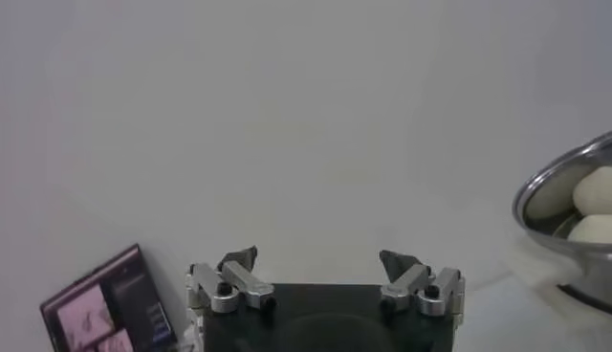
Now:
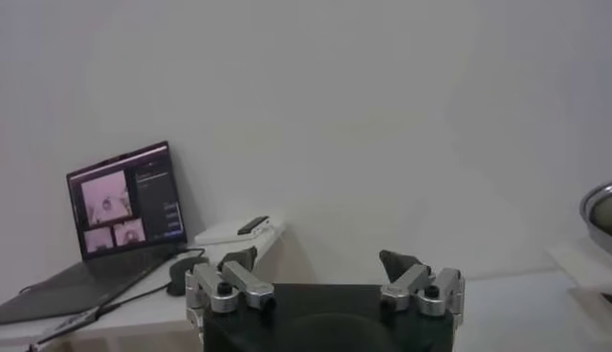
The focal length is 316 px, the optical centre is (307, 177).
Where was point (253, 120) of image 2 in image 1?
[216, 201]
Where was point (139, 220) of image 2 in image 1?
[123, 332]
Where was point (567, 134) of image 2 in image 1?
[495, 141]
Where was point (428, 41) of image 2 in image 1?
[352, 94]
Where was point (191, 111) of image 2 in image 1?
[155, 208]
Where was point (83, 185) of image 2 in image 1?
[59, 311]
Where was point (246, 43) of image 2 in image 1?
[192, 135]
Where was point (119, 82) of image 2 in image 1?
[79, 199]
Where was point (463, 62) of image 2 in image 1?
[386, 104]
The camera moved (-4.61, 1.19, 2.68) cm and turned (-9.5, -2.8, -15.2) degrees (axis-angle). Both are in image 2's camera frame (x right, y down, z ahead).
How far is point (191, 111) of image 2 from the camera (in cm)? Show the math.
In image 1: (155, 208)
Lens distortion: small
With the camera's turn undone = (155, 208) rotated by (9.5, 2.8, 15.2) degrees = (176, 118)
Shift in x = 176 - 191 = -15 px
Pixels from centre = 176 - 307 = -131 px
Depth = (focal length * move right - pixels from centre * move ahead) / shift = (316 * (-4.61) - (-131) * 2.68) / (-15) = (-1456.76 - (-351.08)) / (-15) = -1105.68 / (-15) = 73.7 cm
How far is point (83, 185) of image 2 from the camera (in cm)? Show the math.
In image 1: (59, 311)
Lens distortion: small
With the camera's turn undone = (59, 311) rotated by (9.5, 2.8, 15.2) degrees = (74, 188)
Shift in x = 74 - 83 = -9 px, too small to triangulate
Depth by eye: about 85.9 cm
